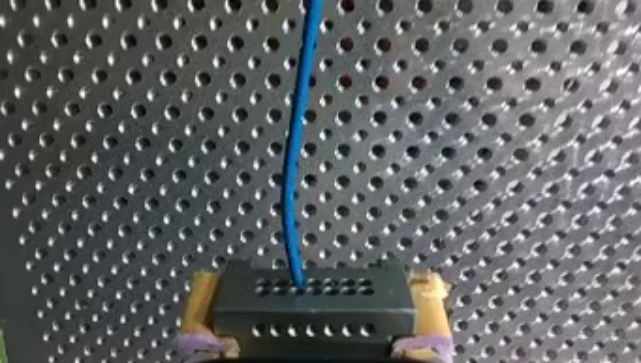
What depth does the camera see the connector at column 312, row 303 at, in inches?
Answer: 4.1
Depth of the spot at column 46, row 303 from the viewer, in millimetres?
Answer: 402
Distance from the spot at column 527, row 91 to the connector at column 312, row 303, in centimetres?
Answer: 25.0
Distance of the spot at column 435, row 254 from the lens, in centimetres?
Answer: 36.7
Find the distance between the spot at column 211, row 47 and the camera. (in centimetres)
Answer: 32.6
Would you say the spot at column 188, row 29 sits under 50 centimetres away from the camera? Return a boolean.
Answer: True
